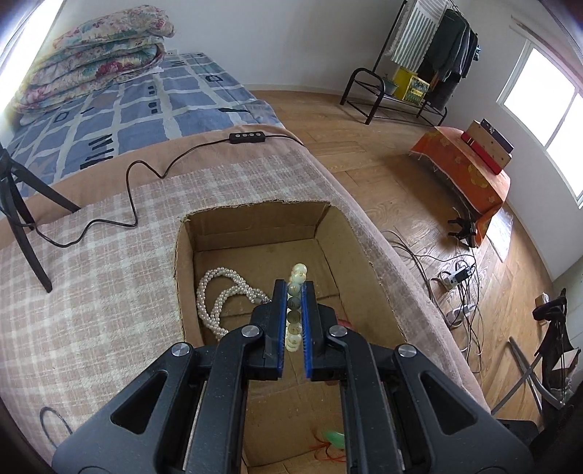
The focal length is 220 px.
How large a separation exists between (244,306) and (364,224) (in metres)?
0.207

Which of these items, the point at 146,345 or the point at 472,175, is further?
the point at 472,175

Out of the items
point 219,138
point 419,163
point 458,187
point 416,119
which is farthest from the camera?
point 416,119

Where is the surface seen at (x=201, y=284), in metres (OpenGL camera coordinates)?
(-0.090, -0.054, -0.205)

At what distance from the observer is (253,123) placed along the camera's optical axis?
47.2 centimetres

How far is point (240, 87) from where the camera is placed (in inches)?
24.24

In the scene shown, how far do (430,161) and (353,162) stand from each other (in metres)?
0.645

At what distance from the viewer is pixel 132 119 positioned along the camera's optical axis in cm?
40.0

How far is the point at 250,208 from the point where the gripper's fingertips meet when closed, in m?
0.114

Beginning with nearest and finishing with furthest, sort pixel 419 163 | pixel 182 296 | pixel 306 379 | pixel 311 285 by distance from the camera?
pixel 311 285, pixel 182 296, pixel 306 379, pixel 419 163

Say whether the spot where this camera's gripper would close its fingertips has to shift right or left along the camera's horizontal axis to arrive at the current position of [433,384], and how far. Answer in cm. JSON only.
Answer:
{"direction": "right", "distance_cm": 4.6}

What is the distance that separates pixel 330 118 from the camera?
1.350 meters

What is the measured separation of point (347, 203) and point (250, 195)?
0.478 feet

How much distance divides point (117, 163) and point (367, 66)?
2164mm

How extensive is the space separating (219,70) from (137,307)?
0.917 metres

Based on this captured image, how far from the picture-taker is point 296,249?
0.271 metres

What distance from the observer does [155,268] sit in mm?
216

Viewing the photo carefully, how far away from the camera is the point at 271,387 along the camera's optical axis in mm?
173

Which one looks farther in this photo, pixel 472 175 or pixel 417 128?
pixel 417 128

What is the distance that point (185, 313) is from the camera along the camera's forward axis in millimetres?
151

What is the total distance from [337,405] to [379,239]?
237 millimetres

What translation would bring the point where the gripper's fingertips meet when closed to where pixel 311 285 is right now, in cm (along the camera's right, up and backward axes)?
(1.0, 0.5, 1.4)

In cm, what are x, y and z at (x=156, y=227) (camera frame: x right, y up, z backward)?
(-17.0, 0.3, -24.6)

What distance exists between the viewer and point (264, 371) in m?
0.066

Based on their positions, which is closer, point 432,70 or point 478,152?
point 478,152

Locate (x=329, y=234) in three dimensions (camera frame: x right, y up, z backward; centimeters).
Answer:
(4.4, -0.6, -26.3)

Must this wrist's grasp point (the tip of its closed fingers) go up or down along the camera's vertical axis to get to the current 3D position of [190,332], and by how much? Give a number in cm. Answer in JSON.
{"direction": "down", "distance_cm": 4.4}
